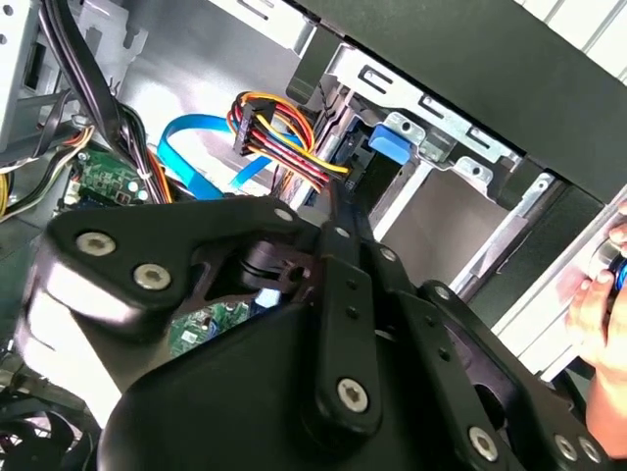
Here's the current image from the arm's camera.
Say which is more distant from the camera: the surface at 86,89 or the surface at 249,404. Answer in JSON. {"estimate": "surface at 86,89"}
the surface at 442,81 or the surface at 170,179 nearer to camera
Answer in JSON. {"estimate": "surface at 442,81"}
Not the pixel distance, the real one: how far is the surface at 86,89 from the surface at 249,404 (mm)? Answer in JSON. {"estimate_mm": 176}
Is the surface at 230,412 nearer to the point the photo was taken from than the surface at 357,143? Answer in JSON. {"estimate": true}
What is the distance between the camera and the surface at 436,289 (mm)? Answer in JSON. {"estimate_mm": 125}
